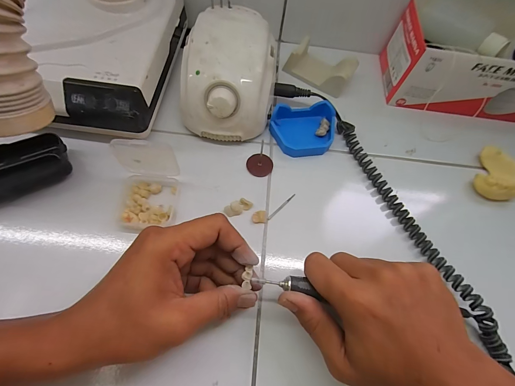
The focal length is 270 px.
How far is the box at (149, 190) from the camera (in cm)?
25.9
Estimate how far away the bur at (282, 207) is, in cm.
29.7
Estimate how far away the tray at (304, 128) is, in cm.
32.6
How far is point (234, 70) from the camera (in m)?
0.28
